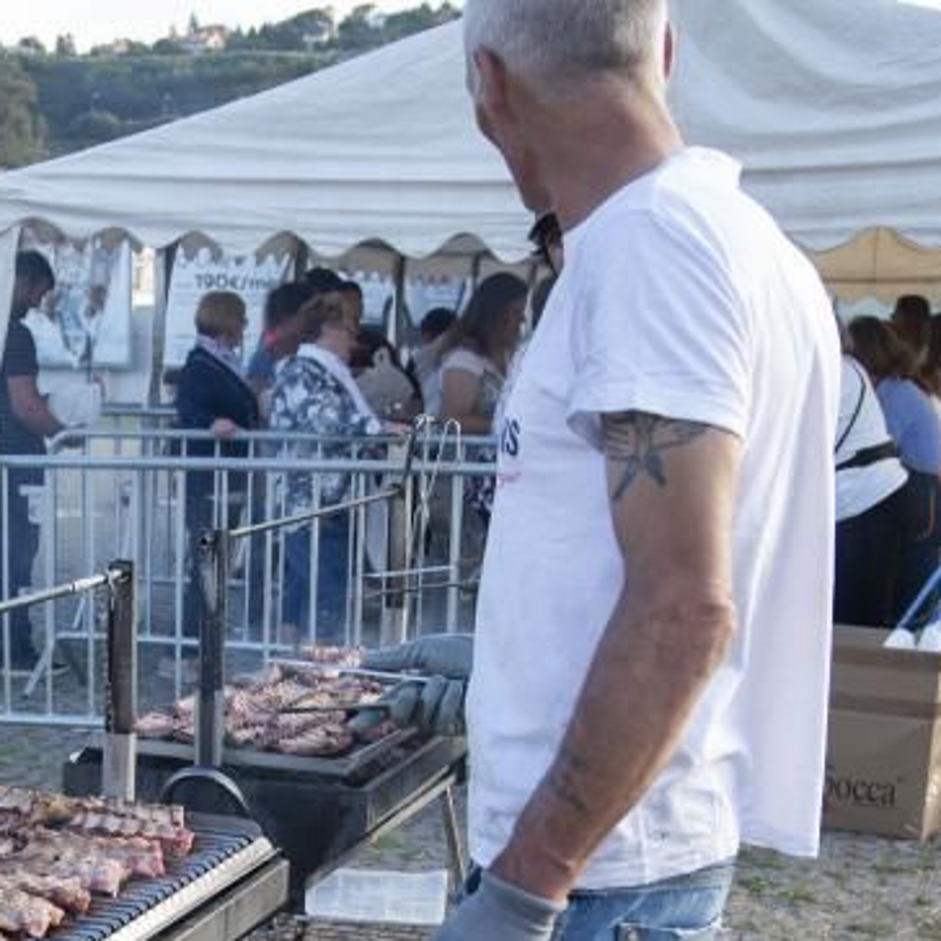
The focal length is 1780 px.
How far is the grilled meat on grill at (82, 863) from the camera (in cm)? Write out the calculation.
Edges: (16, 855), (165, 867)
Actual size ≈ 26.7 cm
Size in the image = sqrt((165 - 16)^2 + (867 - 855)^2) = 149 px
Depth = focal length * actual size / size in the image = 1780 * 26.7 / 149 = 319.0 cm
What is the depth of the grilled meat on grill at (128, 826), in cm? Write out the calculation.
Edges: (69, 804), (194, 835)
Actual size ≈ 24.3 cm
Size in the image = sqrt((194 - 69)^2 + (835 - 804)^2) = 129 px
Depth = focal length * actual size / size in the image = 1780 * 24.3 / 129 = 335.3 cm
